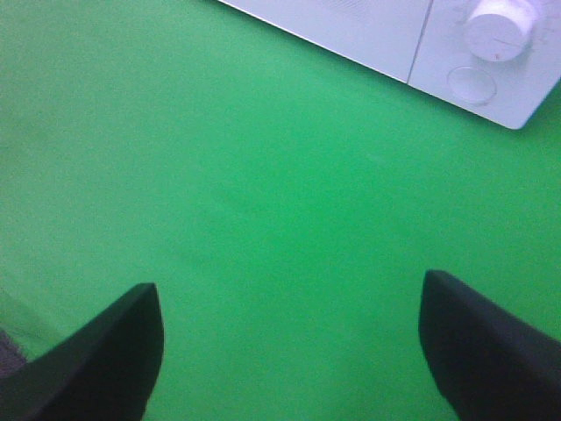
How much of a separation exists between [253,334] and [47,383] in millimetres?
243

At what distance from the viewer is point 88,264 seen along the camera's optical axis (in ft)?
1.09

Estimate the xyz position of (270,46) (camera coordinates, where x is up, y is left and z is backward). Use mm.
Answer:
(137, 9, -404)

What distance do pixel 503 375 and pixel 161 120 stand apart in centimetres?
34.6

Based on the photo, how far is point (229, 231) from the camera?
0.33 metres

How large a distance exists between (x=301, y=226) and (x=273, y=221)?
0.02 meters

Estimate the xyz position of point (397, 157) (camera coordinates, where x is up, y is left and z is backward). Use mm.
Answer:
(30, -93, -351)

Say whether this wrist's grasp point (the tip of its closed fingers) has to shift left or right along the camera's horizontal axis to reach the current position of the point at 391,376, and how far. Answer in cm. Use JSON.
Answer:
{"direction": "right", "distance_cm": 7.1}

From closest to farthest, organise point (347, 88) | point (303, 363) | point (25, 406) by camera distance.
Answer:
point (25, 406)
point (303, 363)
point (347, 88)

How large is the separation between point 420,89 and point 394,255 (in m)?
0.14

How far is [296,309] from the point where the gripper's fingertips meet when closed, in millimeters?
189

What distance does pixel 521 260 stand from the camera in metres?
0.31

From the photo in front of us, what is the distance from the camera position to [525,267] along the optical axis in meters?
0.31

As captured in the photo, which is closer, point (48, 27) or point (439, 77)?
point (439, 77)

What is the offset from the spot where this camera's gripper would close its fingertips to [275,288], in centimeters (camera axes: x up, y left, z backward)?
(-3.5, 0.4, -19.0)

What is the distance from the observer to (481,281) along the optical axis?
307mm

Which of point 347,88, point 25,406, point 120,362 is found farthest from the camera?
point 347,88

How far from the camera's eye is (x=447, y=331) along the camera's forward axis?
0.11 meters

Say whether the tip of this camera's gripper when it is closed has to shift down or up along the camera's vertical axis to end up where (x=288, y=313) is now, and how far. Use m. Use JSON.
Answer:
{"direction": "down", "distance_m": 0.051}

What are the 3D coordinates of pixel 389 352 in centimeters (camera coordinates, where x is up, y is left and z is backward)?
(-10.3, -7.1, -29.0)

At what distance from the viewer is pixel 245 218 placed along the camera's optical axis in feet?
1.10

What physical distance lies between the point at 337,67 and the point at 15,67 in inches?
11.98

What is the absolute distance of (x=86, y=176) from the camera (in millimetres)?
363

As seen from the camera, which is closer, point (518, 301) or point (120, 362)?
point (120, 362)

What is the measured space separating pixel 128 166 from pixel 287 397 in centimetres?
21.8

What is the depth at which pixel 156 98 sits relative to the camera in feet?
1.29
